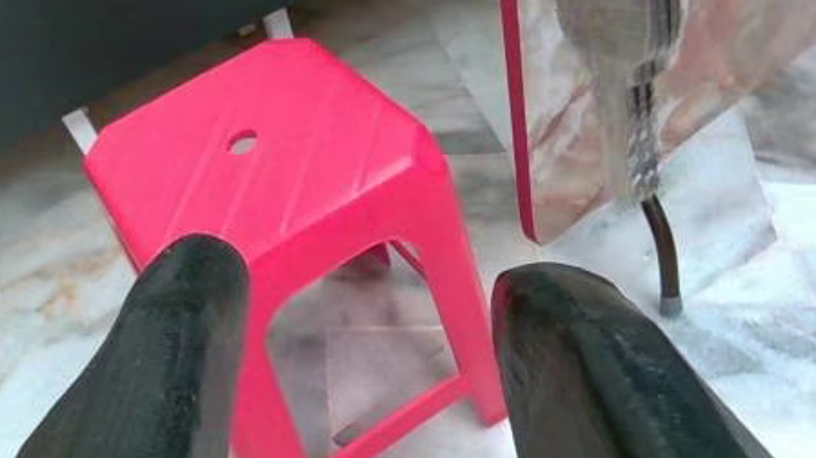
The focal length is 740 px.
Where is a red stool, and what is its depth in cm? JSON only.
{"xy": [278, 155], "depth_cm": 64.7}
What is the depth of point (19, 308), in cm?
122.0
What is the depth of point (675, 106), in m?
0.78
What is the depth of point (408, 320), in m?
1.04
